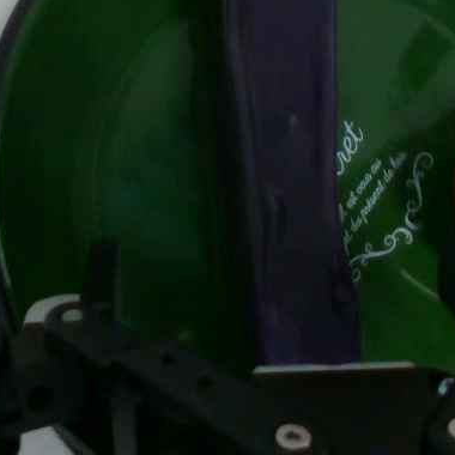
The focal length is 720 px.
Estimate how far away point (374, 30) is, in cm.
25.5
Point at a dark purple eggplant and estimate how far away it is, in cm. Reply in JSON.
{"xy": [277, 119], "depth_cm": 20.5}
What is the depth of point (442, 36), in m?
0.257
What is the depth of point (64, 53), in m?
0.219
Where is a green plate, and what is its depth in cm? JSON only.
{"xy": [96, 128], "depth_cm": 22.9}
